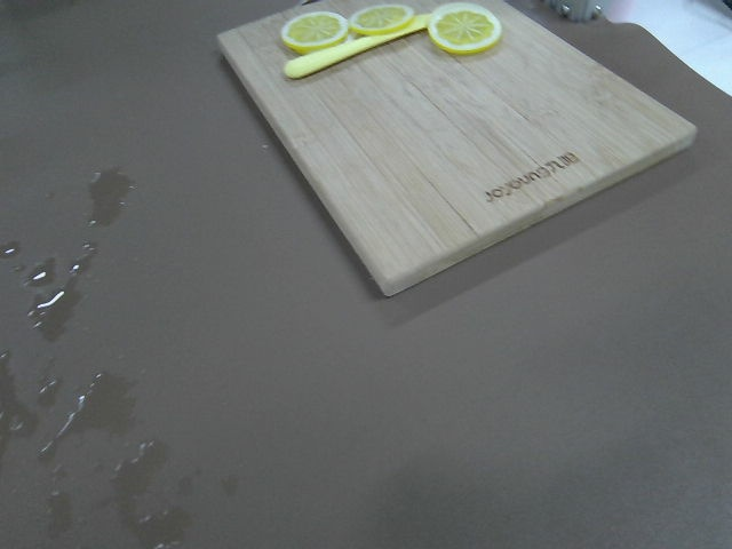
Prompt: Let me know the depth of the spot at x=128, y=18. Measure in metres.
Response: Its depth is about 0.559 metres.

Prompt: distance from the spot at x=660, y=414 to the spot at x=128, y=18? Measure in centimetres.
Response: Looks like 60.2 centimetres.

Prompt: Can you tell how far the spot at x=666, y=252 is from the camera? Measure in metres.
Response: Maybe 0.316 metres.

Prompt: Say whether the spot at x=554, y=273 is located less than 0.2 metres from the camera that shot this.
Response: no

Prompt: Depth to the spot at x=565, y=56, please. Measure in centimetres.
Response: Around 41.1 centimetres.

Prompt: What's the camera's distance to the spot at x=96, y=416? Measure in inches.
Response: Estimated at 11.5 inches.

